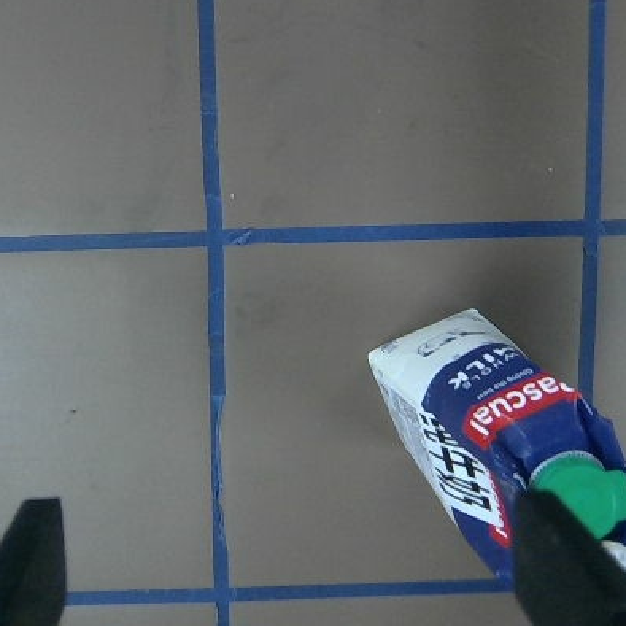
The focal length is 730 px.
> Say whether the arm needs to shift left or right to align with the green cap. Tell me briefly.
Confirmed: right.
> How far is it, along the gripper's heading, from the fingertips to the green cap? Tell me briefly.
About 0.12 m.
